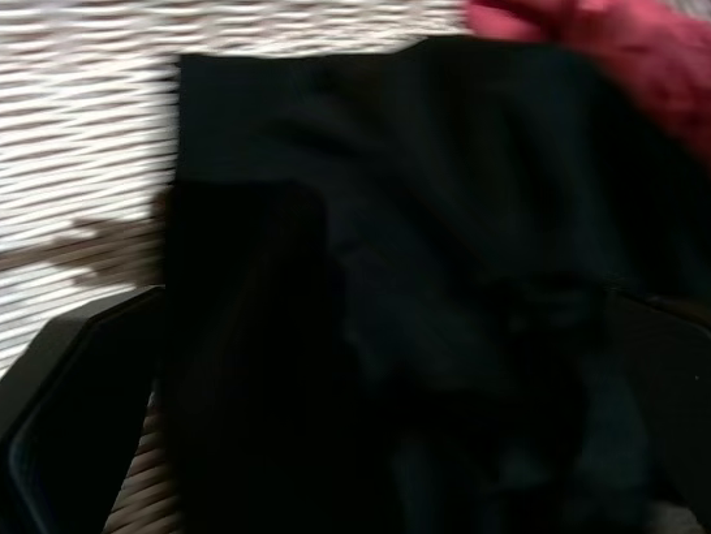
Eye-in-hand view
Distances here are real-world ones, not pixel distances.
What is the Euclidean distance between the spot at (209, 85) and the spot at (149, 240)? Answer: 2.2 in.
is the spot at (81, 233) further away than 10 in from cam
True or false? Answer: False.
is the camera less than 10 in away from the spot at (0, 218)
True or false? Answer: True.
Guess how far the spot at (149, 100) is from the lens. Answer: 6.8 in.
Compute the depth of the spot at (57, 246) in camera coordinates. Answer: 6.1 in.
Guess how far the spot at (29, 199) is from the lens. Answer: 6.1 in.
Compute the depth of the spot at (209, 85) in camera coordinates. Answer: 6.5 in.
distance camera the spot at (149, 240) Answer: 6.5 in.
